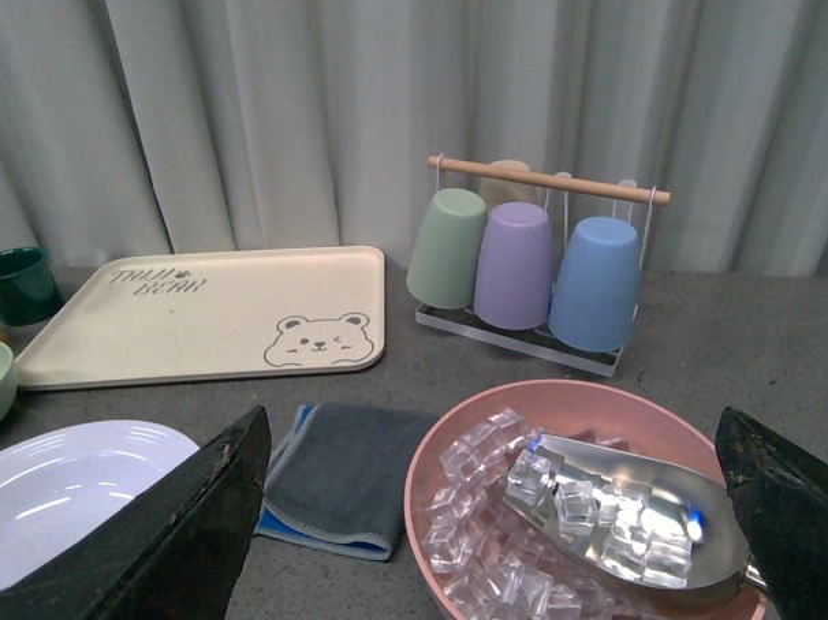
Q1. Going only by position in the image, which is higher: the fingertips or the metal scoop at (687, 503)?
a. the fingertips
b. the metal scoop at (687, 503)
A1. a

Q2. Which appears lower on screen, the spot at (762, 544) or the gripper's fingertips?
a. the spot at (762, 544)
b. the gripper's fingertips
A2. a

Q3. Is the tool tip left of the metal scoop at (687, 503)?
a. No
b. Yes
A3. b

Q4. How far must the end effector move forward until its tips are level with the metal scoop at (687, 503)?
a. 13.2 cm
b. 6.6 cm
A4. a

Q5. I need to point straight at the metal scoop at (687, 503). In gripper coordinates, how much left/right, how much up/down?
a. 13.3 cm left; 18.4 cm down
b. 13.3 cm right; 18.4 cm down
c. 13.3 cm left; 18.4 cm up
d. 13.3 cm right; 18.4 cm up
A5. b

